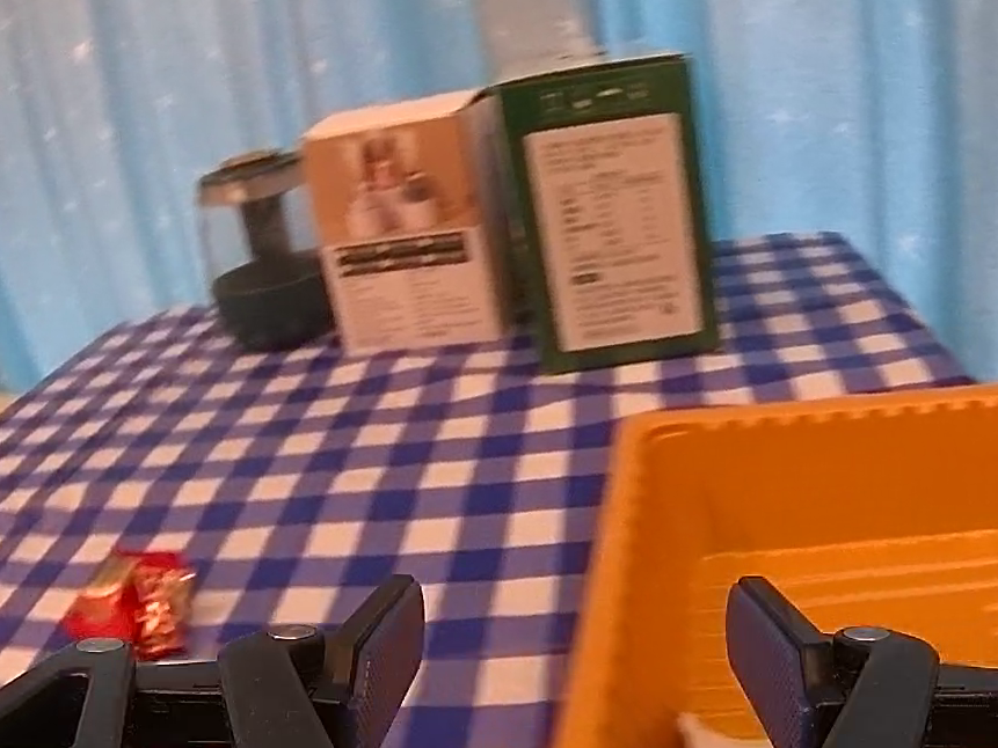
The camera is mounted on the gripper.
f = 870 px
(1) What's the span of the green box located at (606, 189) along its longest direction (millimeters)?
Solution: about 200 mm
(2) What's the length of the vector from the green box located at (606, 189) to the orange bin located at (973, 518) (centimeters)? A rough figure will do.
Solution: about 30 cm
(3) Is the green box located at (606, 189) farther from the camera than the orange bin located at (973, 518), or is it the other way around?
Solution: the green box
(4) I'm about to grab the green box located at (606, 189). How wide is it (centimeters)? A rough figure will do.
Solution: about 12 cm
